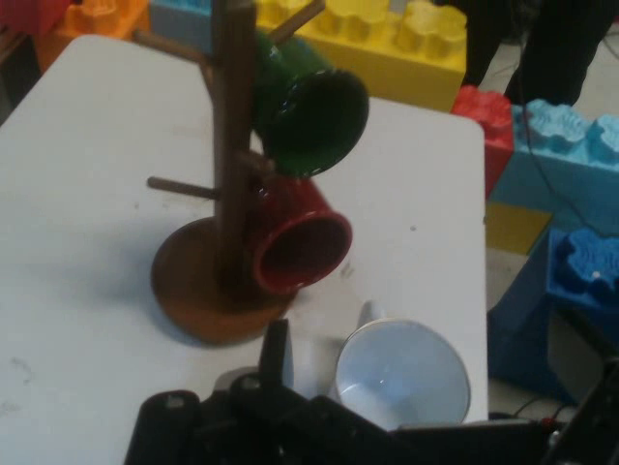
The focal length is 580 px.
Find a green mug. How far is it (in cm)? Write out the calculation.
Pixel: (310, 104)
Endpoints: (306, 176), (314, 50)
Span in the image = √((314 − 306)² + (176 − 50)²) = 126 px
Physical span ≈ 9.3 cm
Depth = focal length × physical span / span in the image = 580 × 9.3 / 126 = 42.8 cm
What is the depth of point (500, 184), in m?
1.265
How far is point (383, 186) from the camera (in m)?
0.720
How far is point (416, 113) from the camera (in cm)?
81.8
